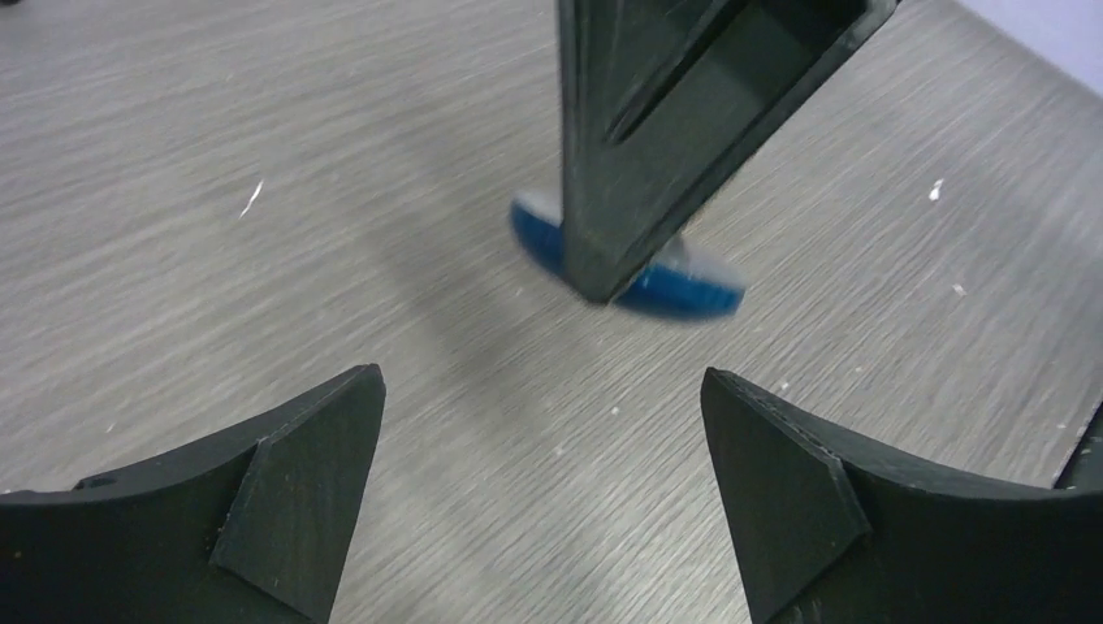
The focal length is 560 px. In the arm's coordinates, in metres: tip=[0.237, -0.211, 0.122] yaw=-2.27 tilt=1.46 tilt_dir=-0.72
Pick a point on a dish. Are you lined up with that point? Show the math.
Dish: pixel (664, 280)
Spot straight below the gripper: (500, 495)
Error right in the image ≈ 0.026 m
Error up in the image ≈ 0.015 m
Image right, in the arm's axes = (cos(yaw), sin(yaw)) = (cos(-2.27), sin(-2.27)) = (-0.644, -0.765)
Image up, in the arm's axes = (-sin(yaw), cos(yaw)) = (0.765, -0.644)
Move = error right × image right + error up × image up = 0.026 × (-0.644, -0.765) + 0.015 × (0.765, -0.644) = (-0.005, -0.030) m
Goal = tip + move = (0.237, -0.211) + (-0.005, -0.030) = (0.232, -0.241) m
Length of the move = √((-0.005)² + (-0.030)²) = 0.030 m
Lined up (within 0.02 m)? 0.030 ≥ 0.02, so no
